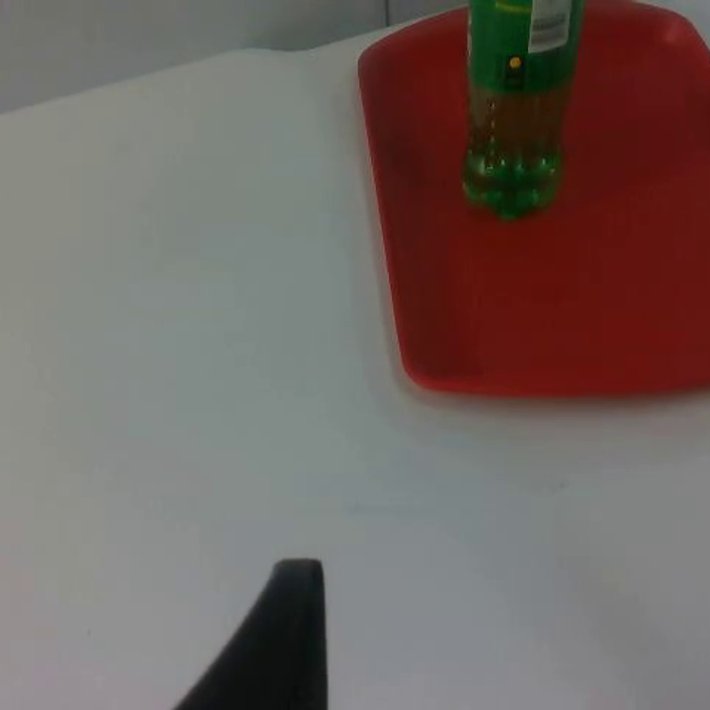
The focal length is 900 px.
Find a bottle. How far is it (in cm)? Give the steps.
Pixel: (524, 40)
Edge pixels: (470, 106), (566, 110)
Apparent span = sqrt((566 - 470)^2 + (110 - 106)^2) = 96 px
True span ≈ 5.6 cm
Depth = focal length * true span / apparent span = 900 * 5.6 / 96 = 52.5 cm
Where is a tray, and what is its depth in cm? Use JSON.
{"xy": [661, 280], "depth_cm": 54.0}
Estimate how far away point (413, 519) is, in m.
0.45
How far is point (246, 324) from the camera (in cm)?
54.2
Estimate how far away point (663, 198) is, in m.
0.58
